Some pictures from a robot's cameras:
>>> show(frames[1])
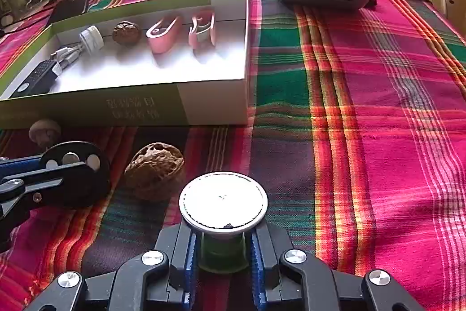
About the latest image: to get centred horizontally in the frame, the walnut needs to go right.
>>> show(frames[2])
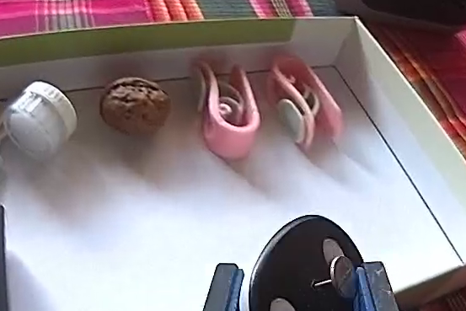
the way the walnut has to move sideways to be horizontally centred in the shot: right.
